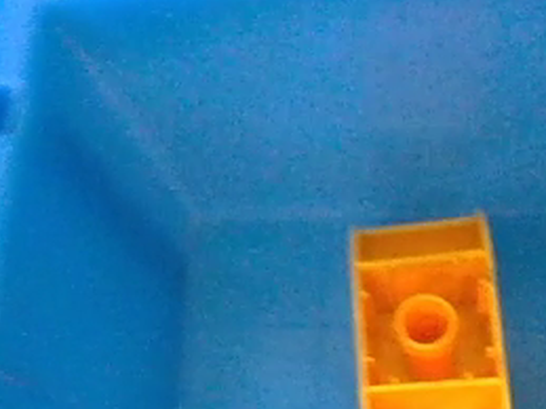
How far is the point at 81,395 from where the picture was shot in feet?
0.598

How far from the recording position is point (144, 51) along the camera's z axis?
18.4 centimetres

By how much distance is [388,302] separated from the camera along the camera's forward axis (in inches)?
8.21

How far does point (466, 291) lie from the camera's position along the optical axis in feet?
0.666

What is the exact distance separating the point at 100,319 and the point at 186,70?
6.1cm

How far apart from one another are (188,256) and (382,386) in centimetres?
8.7

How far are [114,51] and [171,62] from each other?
13 millimetres

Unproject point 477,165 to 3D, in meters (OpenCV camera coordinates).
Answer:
(0.049, -0.009, 0.215)

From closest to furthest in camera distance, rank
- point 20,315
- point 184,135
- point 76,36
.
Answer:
point 20,315 < point 76,36 < point 184,135

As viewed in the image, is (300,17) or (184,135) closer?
(300,17)

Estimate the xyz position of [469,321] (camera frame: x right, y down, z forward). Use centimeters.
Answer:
(4.5, 2.8, 20.0)

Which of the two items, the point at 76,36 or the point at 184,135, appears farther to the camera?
the point at 184,135

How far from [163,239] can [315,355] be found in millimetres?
55

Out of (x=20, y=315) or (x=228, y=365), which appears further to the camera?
(x=228, y=365)

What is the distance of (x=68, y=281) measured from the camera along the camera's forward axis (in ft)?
0.586

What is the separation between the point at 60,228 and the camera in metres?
0.176

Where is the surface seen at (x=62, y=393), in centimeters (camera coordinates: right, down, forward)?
(-4.6, 4.1, 17.3)

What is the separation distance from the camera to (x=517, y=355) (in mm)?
229

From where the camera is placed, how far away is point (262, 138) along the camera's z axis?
0.212 meters

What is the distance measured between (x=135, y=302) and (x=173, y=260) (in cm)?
3.1

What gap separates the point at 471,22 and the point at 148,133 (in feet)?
0.269

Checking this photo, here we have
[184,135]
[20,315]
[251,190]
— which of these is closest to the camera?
[20,315]

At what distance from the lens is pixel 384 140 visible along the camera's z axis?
209 mm
